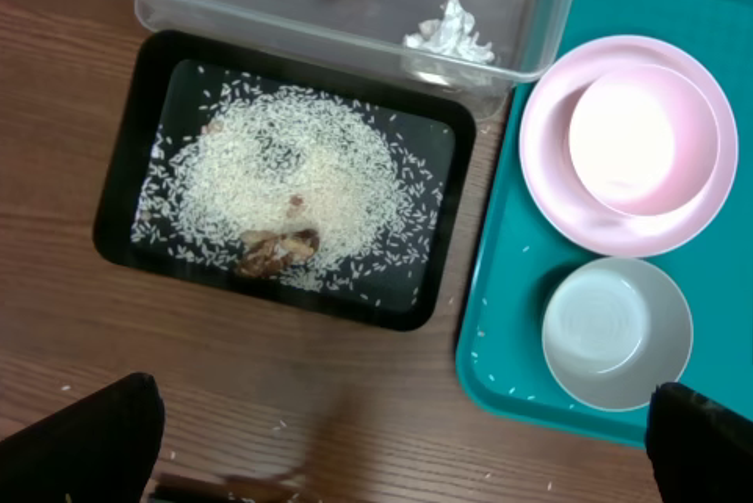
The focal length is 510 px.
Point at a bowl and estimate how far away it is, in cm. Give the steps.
Position in the image: (619, 328)
Endpoints: (617, 259), (617, 411)
Size in pixels = 411 - 259 = 152 px
Real size ~ 12.0 cm
Depth = focal length * real size / size in pixels = 510 * 12.0 / 152 = 40.3 cm
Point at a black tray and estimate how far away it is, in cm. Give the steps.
Position in the image: (188, 63)
Endpoints: (118, 141), (452, 222)
Size in pixels = sqrt((452 - 118)**2 + (222 - 141)**2) = 344 px
Real size ~ 27.4 cm
Depth = focal length * real size / size in pixels = 510 * 27.4 / 344 = 40.6 cm
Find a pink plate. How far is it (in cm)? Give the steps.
Position in the image: (612, 234)
Endpoints: (629, 36), (629, 256)
Size in pixels = 256 - 36 = 220 px
Real size ~ 18.3 cm
Depth = focal length * real size / size in pixels = 510 * 18.3 / 220 = 42.4 cm
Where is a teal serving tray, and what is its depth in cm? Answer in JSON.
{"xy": [744, 24], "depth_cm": 45.0}
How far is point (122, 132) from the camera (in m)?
0.39
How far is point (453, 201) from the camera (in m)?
0.43
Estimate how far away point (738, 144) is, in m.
0.42
